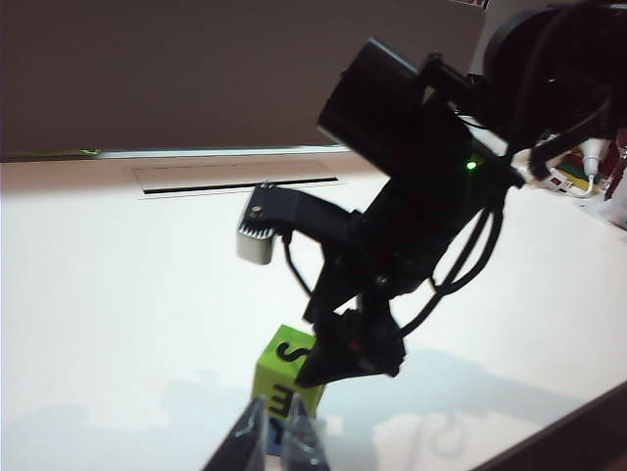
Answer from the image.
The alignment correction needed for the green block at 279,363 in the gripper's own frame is 26 mm left and 180 mm down.
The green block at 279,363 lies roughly 266 mm from the fingertips.
